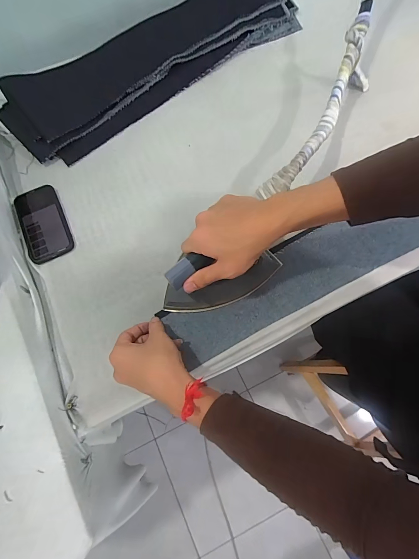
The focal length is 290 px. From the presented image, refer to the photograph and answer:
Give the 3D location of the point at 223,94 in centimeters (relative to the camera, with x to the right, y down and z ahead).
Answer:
(3.1, -39.0, 62.0)

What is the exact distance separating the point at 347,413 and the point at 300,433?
3.063 feet

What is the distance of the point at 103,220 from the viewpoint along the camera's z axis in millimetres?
546

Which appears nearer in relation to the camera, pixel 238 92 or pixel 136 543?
pixel 238 92

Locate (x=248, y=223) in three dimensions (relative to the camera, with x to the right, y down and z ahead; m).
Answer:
(0.047, -0.067, 0.353)

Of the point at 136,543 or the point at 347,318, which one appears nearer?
the point at 347,318

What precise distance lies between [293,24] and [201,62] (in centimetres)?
24.8

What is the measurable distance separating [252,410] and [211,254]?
0.641 ft

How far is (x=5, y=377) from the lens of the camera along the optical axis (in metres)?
0.411

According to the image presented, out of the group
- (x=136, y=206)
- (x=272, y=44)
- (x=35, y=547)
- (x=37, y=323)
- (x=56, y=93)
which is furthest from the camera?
(x=272, y=44)

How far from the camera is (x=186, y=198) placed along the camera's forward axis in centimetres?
56.6

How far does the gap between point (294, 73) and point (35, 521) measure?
0.905 meters

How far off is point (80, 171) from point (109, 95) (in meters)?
0.221

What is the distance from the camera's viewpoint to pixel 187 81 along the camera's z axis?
0.647 m

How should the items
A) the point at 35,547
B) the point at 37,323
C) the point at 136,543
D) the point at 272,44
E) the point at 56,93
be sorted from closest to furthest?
the point at 35,547, the point at 37,323, the point at 56,93, the point at 272,44, the point at 136,543

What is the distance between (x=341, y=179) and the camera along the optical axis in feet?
1.124

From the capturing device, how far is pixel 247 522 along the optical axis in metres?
1.099

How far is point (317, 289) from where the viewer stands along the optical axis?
0.479m

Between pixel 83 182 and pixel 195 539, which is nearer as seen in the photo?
pixel 83 182

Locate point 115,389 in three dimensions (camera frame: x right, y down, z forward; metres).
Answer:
(-0.140, 0.164, 0.437)

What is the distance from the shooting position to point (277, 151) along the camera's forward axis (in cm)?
58.4

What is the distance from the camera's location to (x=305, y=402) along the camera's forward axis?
1174 millimetres

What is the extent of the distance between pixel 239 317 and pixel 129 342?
6.76 inches
